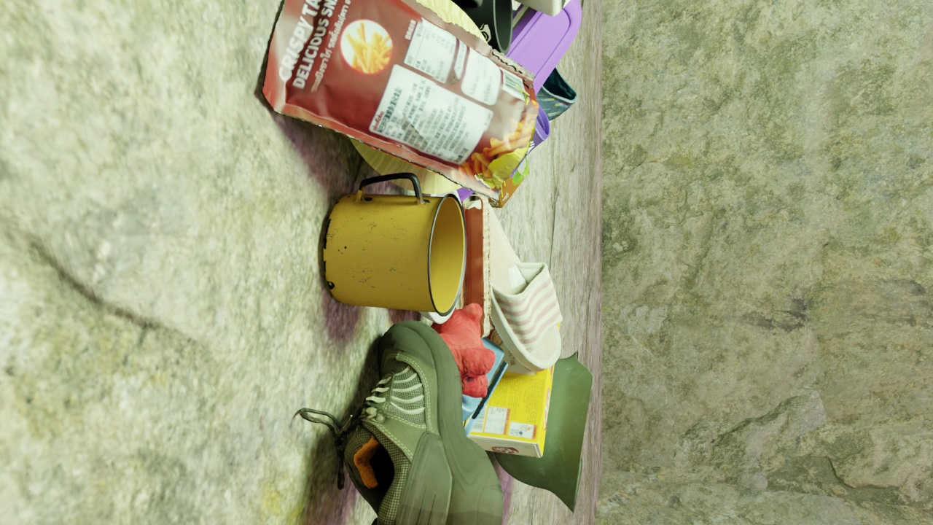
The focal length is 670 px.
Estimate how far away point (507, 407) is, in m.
0.971
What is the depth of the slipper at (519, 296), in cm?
91.1
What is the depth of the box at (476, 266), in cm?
82.9
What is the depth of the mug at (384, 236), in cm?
55.6
